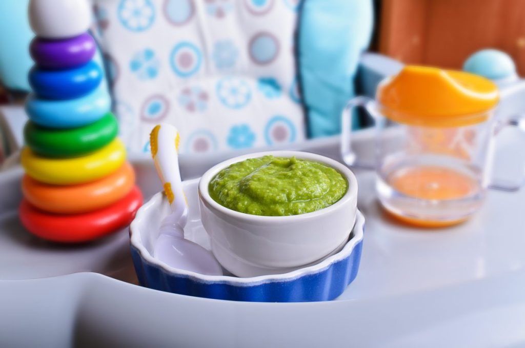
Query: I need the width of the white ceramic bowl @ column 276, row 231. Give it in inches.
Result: 3.1 inches wide.
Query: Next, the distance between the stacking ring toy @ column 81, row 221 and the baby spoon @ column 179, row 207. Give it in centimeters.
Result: roughly 13.8 centimeters
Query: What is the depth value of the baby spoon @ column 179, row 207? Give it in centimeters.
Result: About 44.9 centimeters from the camera.
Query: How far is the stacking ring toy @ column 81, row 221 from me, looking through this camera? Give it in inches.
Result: Looks like 22.0 inches.
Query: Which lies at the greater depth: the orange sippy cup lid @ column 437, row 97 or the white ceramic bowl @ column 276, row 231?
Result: The orange sippy cup lid is deeper.
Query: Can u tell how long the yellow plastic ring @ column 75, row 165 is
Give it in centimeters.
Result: Approximately 7.2 centimeters.
